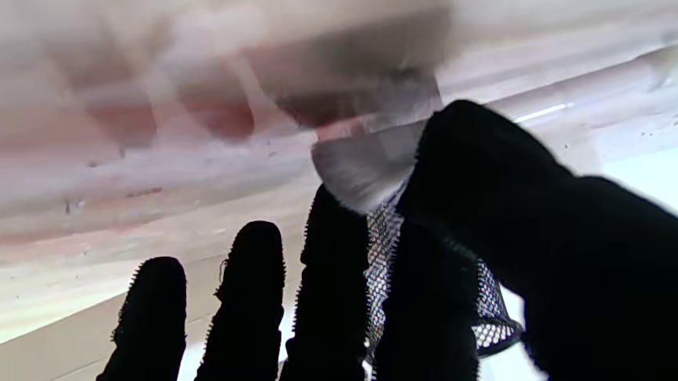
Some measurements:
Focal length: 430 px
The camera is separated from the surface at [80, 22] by 4.7 cm.
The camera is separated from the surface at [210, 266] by 52.4 cm.
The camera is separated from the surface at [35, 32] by 4.6 cm.
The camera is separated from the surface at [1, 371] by 44.8 cm.
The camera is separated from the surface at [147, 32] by 5.2 cm.
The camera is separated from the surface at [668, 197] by 66.9 cm.
